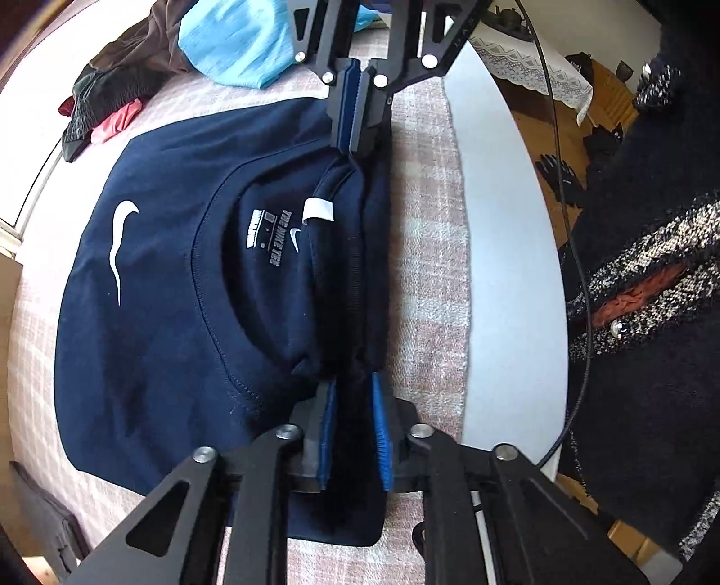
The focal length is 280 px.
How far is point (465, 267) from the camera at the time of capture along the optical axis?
0.603 feet

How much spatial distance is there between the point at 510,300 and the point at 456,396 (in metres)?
0.08

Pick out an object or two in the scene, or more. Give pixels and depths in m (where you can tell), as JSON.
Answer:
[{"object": "navy T-shirt", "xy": [180, 292], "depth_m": 0.161}, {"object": "light blue garment", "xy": [234, 45]}, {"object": "pink checked cloth", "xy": [427, 269], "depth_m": 0.182}]

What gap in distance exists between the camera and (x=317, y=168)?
182 millimetres

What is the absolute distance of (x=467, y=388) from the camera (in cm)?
16.2

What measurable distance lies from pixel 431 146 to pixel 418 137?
0.051 feet

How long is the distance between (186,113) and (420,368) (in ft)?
1.30

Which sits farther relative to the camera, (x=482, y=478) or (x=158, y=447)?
(x=158, y=447)

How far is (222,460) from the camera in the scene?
0.07m

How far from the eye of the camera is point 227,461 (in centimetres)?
6.9

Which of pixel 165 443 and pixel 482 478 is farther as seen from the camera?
pixel 165 443

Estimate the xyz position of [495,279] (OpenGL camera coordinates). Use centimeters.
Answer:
(10.1, 1.9, -18.4)

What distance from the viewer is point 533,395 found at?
0.521 feet

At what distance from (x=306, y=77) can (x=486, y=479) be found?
39.3 cm

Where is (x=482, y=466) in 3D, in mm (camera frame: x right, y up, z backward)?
(37, -48, -66)

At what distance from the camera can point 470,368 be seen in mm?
165

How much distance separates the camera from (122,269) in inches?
6.50

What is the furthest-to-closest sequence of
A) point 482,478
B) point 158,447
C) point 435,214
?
point 435,214 > point 158,447 > point 482,478
